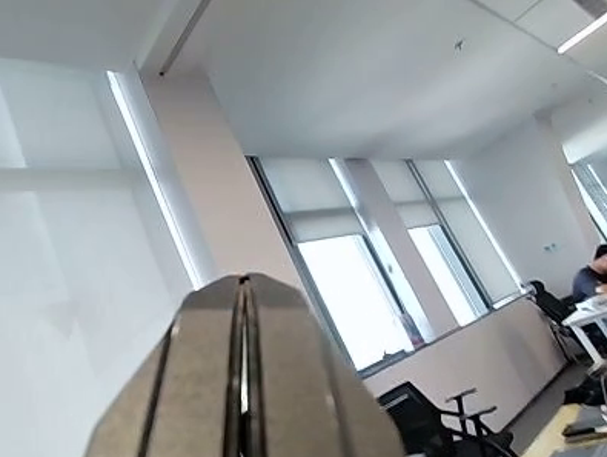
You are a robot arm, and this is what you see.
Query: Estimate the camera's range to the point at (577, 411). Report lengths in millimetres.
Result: 1542 millimetres.
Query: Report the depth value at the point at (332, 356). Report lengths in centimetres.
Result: 6.9 centimetres.
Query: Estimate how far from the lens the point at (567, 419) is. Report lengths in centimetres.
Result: 151.0 centimetres.
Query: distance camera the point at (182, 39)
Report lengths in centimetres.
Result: 220.0 centimetres.
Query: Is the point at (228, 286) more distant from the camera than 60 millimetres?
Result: Yes.
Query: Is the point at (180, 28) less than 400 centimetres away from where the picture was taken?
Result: Yes.
